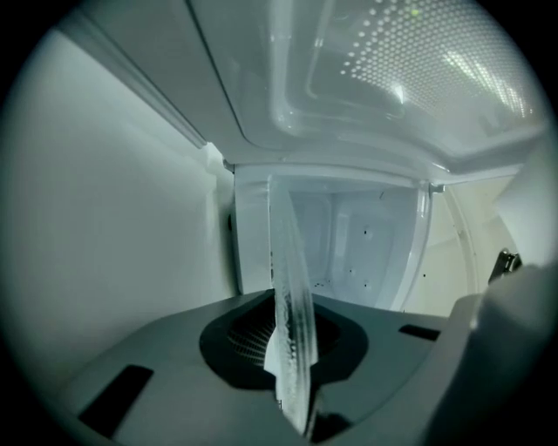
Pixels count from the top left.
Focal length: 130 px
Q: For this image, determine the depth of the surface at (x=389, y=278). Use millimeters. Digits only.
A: 152
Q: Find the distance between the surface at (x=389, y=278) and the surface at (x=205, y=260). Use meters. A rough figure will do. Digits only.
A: 0.23
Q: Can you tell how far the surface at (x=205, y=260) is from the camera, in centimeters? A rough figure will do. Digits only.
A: 9
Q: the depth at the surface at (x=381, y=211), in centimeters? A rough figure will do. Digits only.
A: 18
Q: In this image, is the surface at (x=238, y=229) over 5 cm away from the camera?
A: yes
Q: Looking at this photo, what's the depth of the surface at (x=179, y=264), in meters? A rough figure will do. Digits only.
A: 0.06
